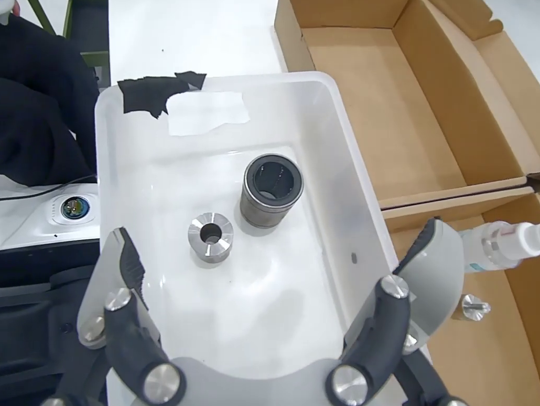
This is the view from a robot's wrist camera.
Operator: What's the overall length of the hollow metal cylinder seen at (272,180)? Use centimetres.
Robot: About 7.3 centimetres.
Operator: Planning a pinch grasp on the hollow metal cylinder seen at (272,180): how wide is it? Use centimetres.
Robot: I'd estimate 4.9 centimetres.
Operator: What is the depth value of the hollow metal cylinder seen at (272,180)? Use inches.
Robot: The camera is 9.4 inches from the hollow metal cylinder seen at (272,180).
